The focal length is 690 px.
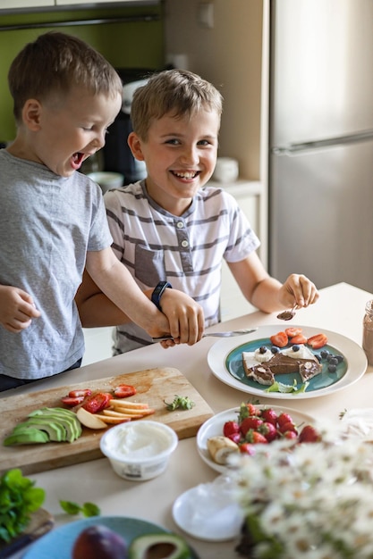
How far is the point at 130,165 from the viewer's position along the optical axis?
258 centimetres

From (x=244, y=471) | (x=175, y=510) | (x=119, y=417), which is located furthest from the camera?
(x=119, y=417)

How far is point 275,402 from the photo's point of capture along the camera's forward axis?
47.3 inches

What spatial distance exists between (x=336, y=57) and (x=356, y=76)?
14cm

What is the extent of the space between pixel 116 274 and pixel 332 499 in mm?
788

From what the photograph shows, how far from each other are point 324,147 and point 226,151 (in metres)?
0.39

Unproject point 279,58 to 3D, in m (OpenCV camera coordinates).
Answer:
(0.34, -0.80, 2.49)

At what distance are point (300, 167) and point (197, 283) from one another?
1.19m

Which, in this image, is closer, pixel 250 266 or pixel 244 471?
pixel 244 471

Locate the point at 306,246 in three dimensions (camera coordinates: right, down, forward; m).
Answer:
(0.49, -0.13, 2.79)

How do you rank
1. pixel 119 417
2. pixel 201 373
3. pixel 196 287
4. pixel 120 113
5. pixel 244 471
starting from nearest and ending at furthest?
1. pixel 244 471
2. pixel 119 417
3. pixel 201 373
4. pixel 196 287
5. pixel 120 113

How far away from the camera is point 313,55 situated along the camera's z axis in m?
2.58

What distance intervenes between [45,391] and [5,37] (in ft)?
6.04

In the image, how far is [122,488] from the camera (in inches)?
38.9

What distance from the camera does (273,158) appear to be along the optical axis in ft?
8.61

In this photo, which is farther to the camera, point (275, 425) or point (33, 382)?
point (33, 382)

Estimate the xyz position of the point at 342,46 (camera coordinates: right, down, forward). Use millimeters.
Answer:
(603, -903, 2654)

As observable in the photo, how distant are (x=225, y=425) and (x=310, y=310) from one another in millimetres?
596

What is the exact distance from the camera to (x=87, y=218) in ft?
4.31

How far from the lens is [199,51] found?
2.78 meters

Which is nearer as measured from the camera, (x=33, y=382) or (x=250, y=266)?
(x=33, y=382)

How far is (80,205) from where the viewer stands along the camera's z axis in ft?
4.26

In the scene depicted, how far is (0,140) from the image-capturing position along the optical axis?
2.71 meters
